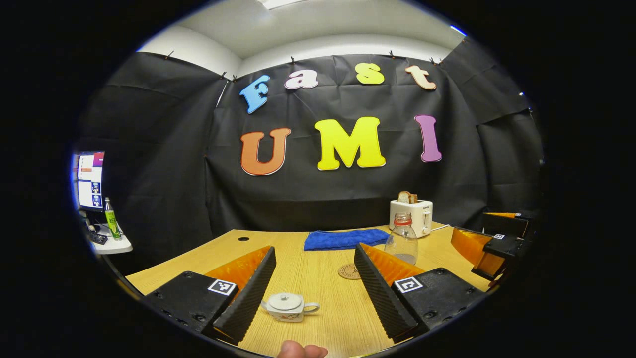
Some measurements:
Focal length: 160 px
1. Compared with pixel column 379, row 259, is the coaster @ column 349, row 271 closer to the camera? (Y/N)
N
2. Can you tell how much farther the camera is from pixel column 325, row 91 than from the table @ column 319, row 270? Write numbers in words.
sixteen inches
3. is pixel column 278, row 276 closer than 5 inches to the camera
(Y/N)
N
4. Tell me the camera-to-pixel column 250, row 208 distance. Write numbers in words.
thirty-one inches
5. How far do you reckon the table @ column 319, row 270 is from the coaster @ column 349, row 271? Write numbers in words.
three inches
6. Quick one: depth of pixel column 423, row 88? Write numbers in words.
twenty-seven inches
